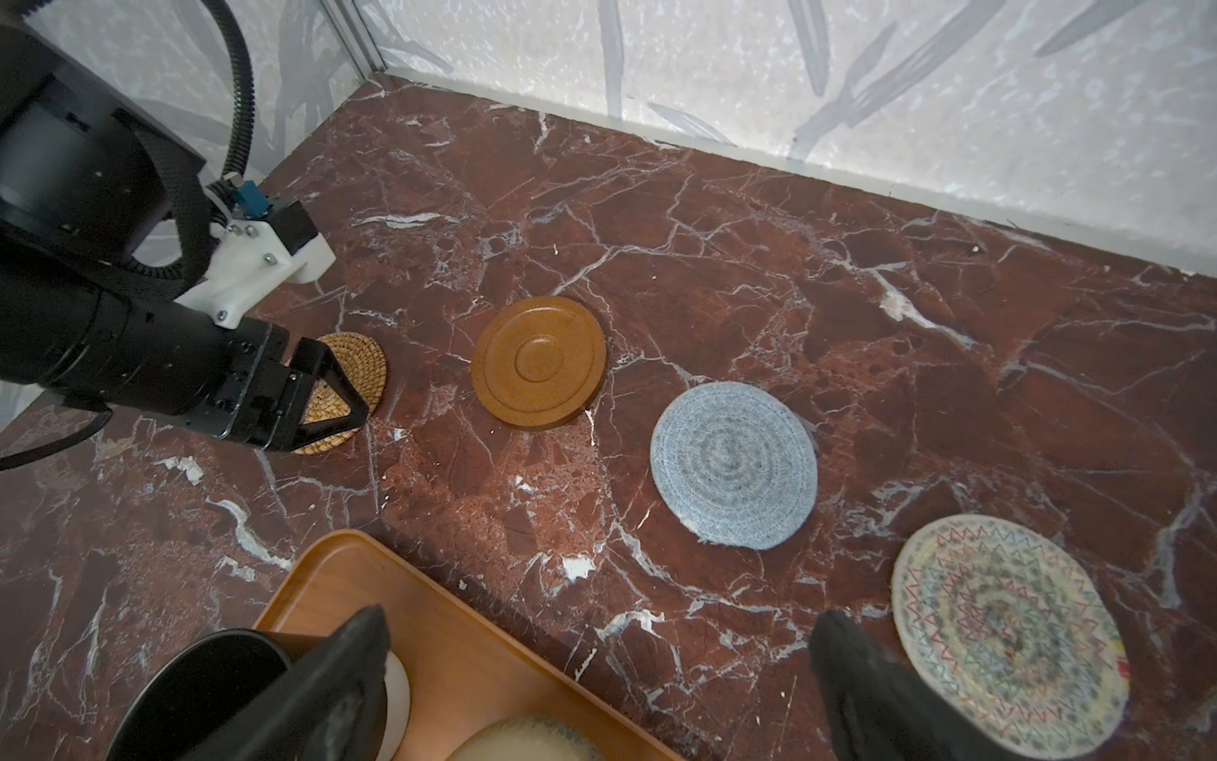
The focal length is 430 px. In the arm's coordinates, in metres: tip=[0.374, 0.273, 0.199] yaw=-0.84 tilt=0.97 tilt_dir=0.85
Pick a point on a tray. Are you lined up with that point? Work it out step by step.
Tray: pixel (479, 680)
Where the gripper would land if lowered straight down: (641, 629)
Error right in the image ≈ -0.099 m
Error up in the image ≈ -0.023 m
Image right, in the arm's axes = (cos(yaw), sin(yaw)) = (cos(-0.84), sin(-0.84)) = (0.667, -0.745)
Image up, in the arm's axes = (-sin(yaw), cos(yaw)) = (0.745, 0.667)
Move = error right × image right + error up × image up = -0.099 × (0.667, -0.745) + (-0.023) × (0.745, 0.667) = (-0.083, 0.058) m
New position = tip + move = (0.374, 0.273) + (-0.083, 0.058) = (0.291, 0.331) m
Length of the move = √((-0.083)² + 0.058²) = 0.101 m
Lined up (within 0.02 m)? 0.101 ≥ 0.02, so no
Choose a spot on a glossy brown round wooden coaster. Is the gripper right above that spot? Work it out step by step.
Glossy brown round wooden coaster: pixel (539, 360)
Where the gripper would land if lowered straight down: (641, 629)
Error right in the image ≈ -0.070 m
Error up in the image ≈ 0.177 m
Image right, in the arm's axes = (cos(yaw), sin(yaw)) = (cos(-0.84), sin(-0.84)) = (0.667, -0.745)
Image up, in the arm's axes = (-sin(yaw), cos(yaw)) = (0.745, 0.667)
Move = error right × image right + error up × image up = -0.070 × (0.667, -0.745) + 0.177 × (0.745, 0.667) = (0.085, 0.170) m
New position = tip + move = (0.374, 0.273) + (0.085, 0.170) = (0.459, 0.443) m
Length of the move = √(0.085² + 0.170²) = 0.190 m
Lined up (within 0.02 m)? 0.190 ≥ 0.02, so no
